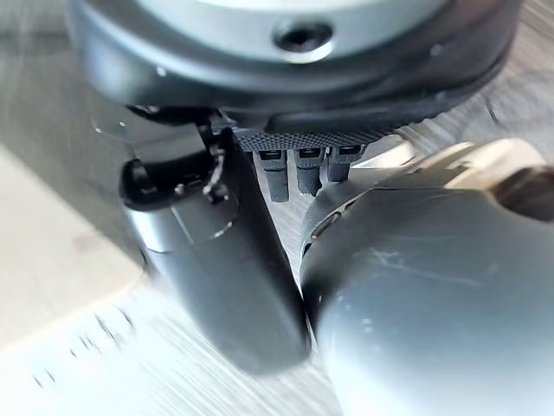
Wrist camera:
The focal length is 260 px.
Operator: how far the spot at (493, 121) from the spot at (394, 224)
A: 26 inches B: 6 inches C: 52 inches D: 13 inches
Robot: A
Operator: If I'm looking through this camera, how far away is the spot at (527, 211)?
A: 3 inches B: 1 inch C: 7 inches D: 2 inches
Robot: A
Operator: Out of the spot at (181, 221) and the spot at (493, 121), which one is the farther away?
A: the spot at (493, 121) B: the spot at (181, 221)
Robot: A
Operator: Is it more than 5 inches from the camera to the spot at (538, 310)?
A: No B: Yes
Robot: A
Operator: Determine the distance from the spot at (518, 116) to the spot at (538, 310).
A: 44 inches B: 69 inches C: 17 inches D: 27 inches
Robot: D
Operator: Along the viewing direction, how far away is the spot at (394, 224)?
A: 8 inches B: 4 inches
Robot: B
